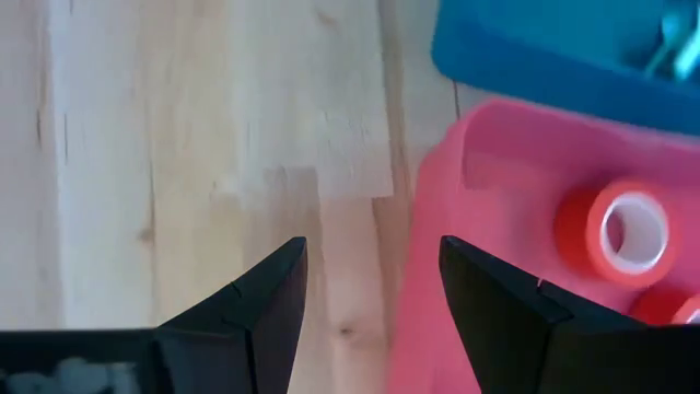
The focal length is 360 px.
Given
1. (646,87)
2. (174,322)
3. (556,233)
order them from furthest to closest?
(556,233) → (646,87) → (174,322)

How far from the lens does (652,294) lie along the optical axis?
217mm

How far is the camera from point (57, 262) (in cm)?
18.6

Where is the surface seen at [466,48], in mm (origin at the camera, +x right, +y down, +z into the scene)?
(59, -72, 175)

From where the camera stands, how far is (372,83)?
0.211 meters

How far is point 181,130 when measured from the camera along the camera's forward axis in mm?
195

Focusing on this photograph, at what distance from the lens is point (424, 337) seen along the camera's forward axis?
0.209m

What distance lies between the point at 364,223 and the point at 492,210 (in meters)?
0.080

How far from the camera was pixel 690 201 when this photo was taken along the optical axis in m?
0.237

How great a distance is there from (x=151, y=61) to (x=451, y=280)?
0.193 m

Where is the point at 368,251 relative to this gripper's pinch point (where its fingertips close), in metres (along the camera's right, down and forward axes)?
(0.001, 0.014, 0.098)

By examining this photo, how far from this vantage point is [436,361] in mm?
210

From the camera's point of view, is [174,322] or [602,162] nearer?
[174,322]

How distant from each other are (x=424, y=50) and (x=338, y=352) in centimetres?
18.6

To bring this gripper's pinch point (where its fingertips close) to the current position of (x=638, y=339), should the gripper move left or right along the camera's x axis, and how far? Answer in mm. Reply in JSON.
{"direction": "right", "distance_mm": 25}

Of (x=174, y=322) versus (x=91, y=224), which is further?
(x=91, y=224)

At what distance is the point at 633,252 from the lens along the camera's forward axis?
0.674 ft

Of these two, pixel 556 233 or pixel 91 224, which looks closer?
pixel 91 224

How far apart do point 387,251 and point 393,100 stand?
8.9cm

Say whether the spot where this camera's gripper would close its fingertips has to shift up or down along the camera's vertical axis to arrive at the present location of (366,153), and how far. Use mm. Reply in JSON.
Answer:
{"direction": "up", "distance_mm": 43}

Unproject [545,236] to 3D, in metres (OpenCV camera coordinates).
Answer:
(0.124, 0.026, 0.221)

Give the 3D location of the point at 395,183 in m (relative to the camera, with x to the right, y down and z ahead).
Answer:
(0.028, -0.007, 0.211)

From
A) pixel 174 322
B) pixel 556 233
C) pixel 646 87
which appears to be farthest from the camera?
pixel 556 233

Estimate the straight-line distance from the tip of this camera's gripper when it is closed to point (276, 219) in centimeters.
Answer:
10.6

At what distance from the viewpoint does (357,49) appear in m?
0.210
